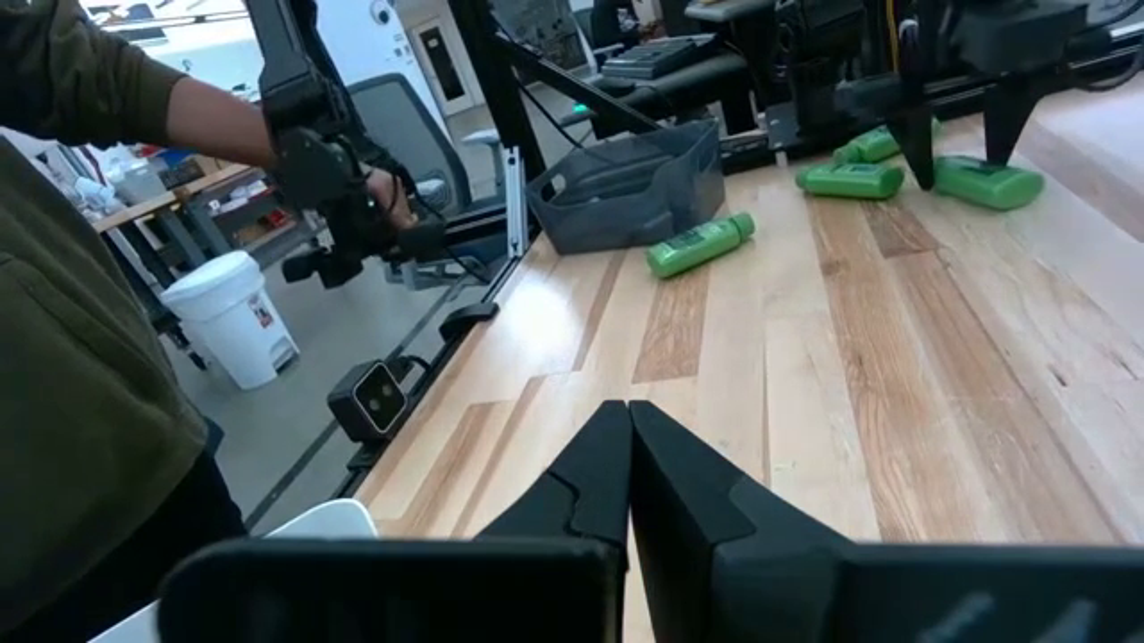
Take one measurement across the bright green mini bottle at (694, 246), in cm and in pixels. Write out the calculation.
True span ≈ 10.4 cm
Opposite edges: (649, 266), (752, 222)
Apparent span = sqrt((752 - 649)^2 + (266 - 222)^2) = 112 px
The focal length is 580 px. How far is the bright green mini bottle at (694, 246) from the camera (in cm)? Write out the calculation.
Depth = focal length * true span / apparent span = 580 * 10.4 / 112 = 53.9 cm
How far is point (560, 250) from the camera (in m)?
0.67
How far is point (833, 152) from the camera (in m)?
0.65
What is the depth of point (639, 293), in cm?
51.7
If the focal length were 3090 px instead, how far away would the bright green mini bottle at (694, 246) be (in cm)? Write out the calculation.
Depth = focal length * true span / apparent span = 3090 * 10.4 / 112 = 286.9 cm
